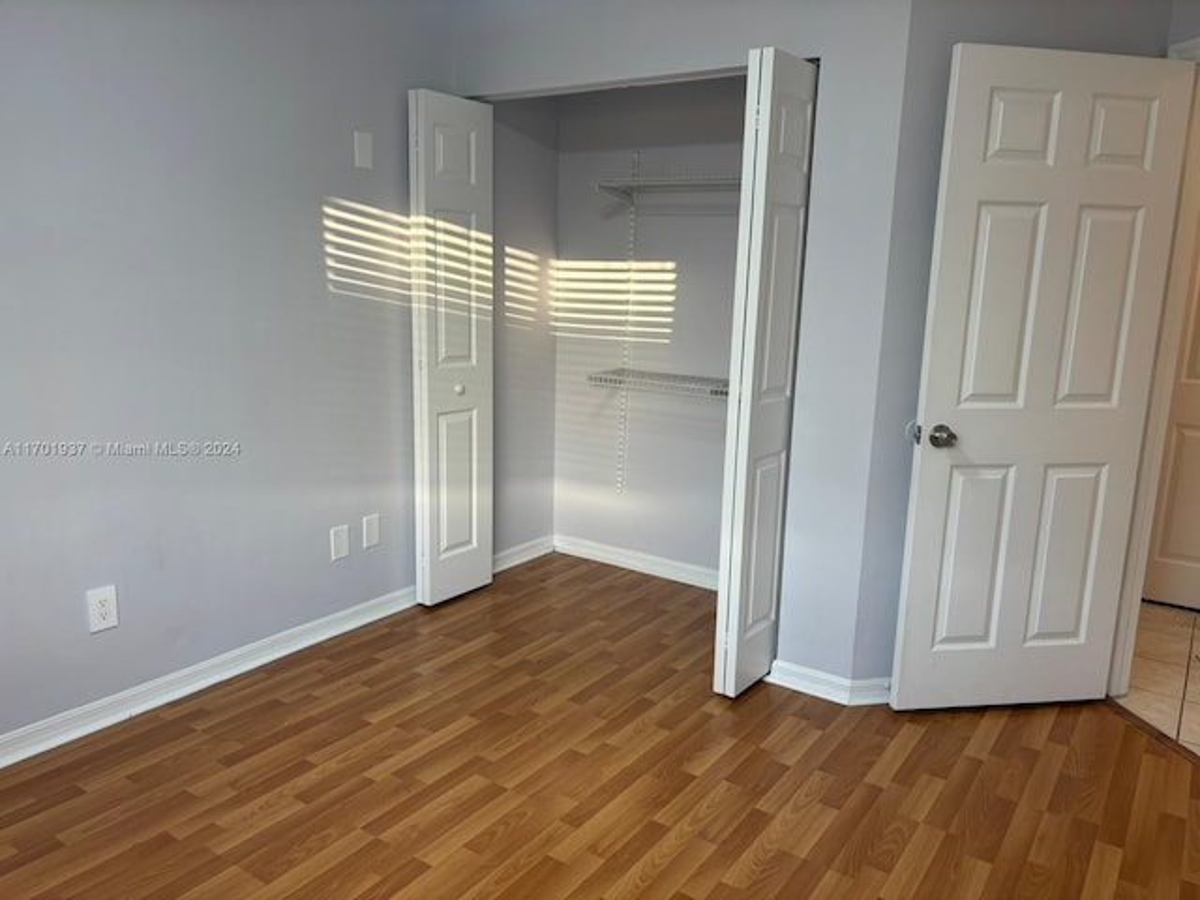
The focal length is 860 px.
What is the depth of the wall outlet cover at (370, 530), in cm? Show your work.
Edge pixels: (370, 514), (370, 547)
Real size ≈ 13.4 cm
Apparent size = 547 - 514 = 33 px
Distance = focal length × real size / apparent size = 860 × 13.4 / 33 = 349.2 cm
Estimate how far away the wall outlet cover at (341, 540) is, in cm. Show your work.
Edge pixels: (339, 525), (340, 559)
Real size ≈ 13.2 cm
Apparent size = √((340 - 339)² + (559 - 525)²) = 34 px
Distance = focal length × real size / apparent size = 860 × 13.2 / 34 = 333.9 cm
